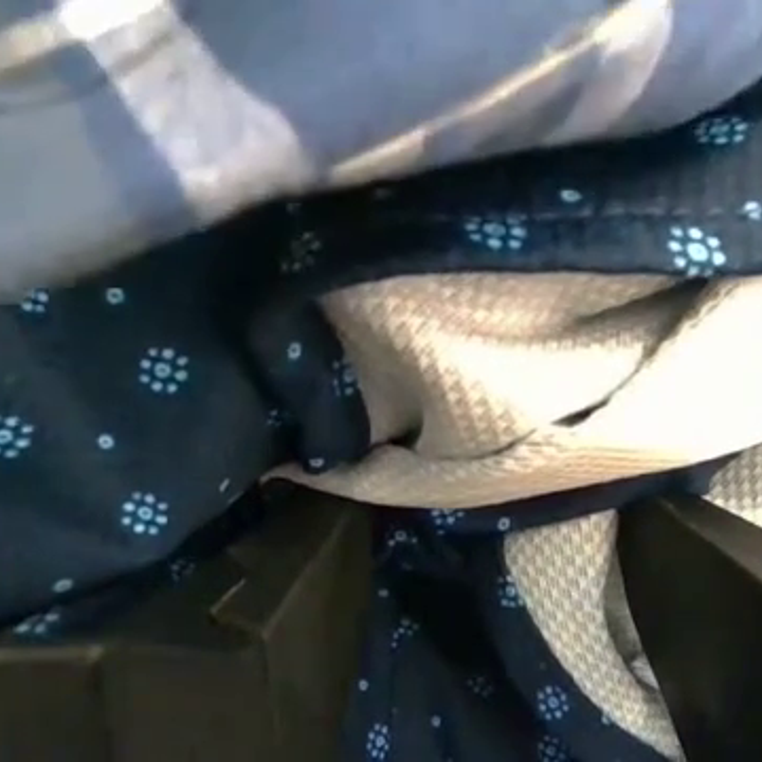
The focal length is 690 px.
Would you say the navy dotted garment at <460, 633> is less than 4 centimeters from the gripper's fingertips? yes
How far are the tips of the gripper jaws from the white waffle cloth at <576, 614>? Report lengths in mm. about 22 millimeters
